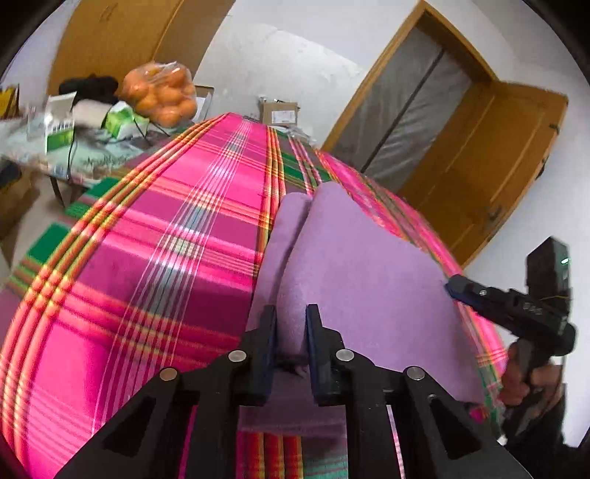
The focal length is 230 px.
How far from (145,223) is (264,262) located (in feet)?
0.316

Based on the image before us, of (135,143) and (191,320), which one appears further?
(135,143)

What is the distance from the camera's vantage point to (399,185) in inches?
70.75

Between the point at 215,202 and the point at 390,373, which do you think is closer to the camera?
the point at 390,373

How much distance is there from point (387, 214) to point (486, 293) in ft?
1.085

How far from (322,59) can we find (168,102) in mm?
980

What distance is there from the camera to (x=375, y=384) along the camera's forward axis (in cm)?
6.1

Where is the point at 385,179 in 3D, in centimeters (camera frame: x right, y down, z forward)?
(79.4, -63.2, 176.9)

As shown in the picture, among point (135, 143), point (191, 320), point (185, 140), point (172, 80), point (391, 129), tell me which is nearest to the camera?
point (191, 320)

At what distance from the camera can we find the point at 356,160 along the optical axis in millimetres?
1666

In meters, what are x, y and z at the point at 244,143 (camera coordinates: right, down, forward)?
(-0.087, -0.195, 0.362)

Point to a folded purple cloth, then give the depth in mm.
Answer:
(354, 273), 170 mm

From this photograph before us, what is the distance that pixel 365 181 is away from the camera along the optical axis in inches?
24.27

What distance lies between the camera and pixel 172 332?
10.3 cm

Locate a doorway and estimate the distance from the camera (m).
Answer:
(416,106), 1.327 m

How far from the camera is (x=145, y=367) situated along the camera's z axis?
0.082m

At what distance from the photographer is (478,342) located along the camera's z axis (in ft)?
0.882

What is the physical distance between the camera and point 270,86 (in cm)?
108.3

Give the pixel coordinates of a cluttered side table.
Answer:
(92, 158)

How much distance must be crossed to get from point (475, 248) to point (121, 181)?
131.4 centimetres
